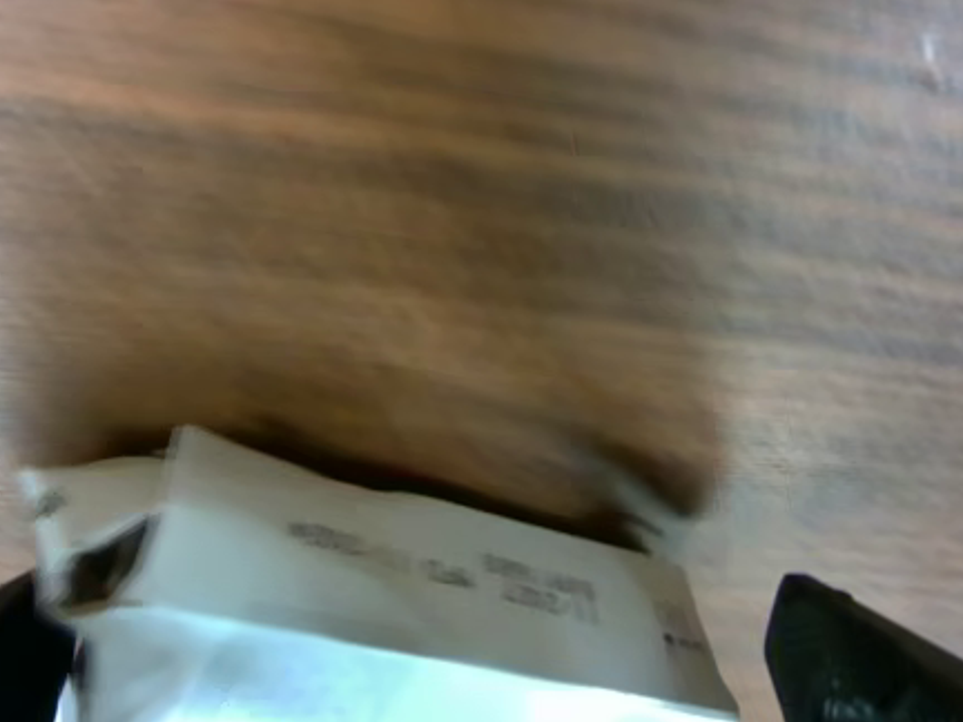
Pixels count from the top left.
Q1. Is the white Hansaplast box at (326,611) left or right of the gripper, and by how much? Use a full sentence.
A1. The side offset from the fingertips to the white Hansaplast box works out to 0.009 metres left.

